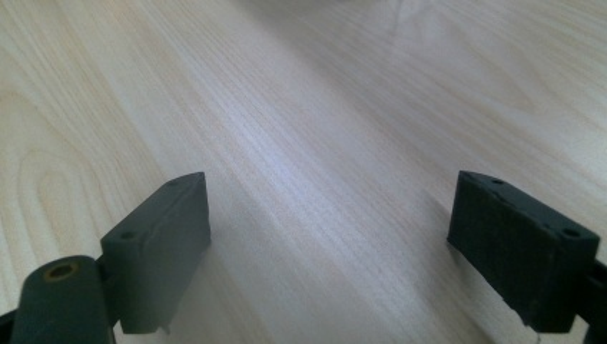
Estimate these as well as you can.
The surface at <467, 225> appears at a camera distance of 8.2 cm.
Comparing how far the surface at <360, 321> and the surface at <126, 42> are from the camera, the nearer is the surface at <360, 321>.
The range from the camera to the surface at <143, 211> is 6.8 cm.
Along the camera's viewing axis, the surface at <390, 95> is 13.2 cm out.
The surface at <543, 53> has a depth from the camera of 14.3 cm.
